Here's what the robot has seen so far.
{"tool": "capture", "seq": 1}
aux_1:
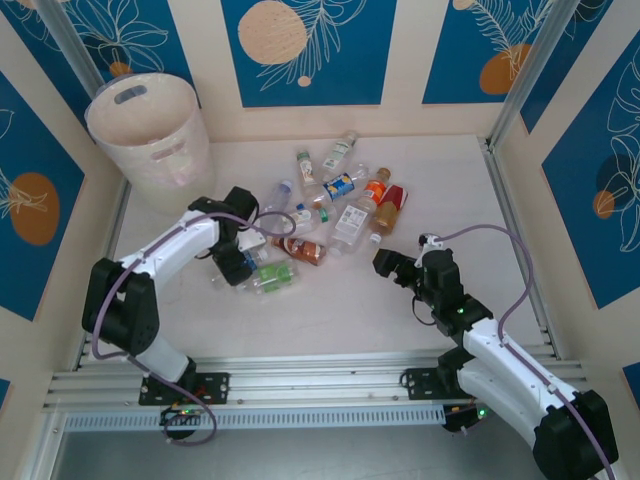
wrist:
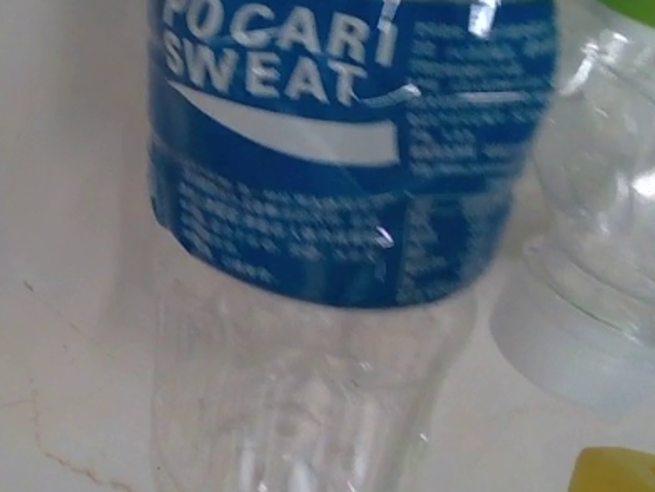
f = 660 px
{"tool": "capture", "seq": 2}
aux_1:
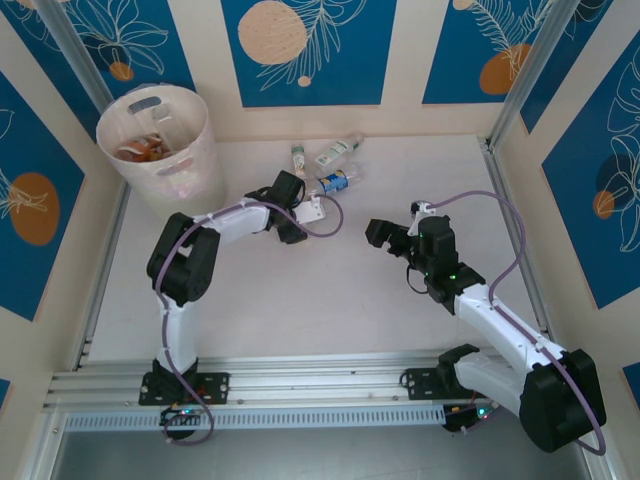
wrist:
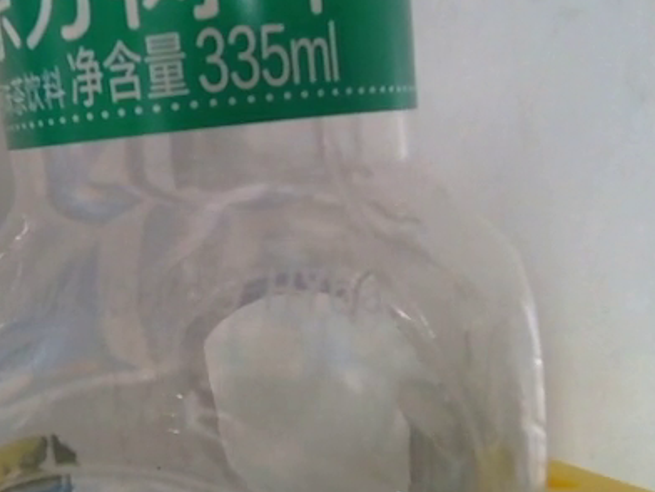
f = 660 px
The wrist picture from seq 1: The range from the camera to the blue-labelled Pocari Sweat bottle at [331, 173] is 8.9 centimeters.
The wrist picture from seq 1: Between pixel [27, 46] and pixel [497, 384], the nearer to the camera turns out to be pixel [27, 46].
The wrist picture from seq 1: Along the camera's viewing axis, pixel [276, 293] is 10.1 centimeters out.
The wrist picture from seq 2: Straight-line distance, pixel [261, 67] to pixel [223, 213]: 2.0 centimeters.
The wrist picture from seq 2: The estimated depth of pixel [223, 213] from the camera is 8.5 centimeters.
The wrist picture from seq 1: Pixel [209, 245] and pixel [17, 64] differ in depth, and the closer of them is pixel [209, 245].
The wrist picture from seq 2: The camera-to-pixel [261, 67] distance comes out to 7.5 centimeters.
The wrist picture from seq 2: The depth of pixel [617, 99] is 9.9 centimeters.
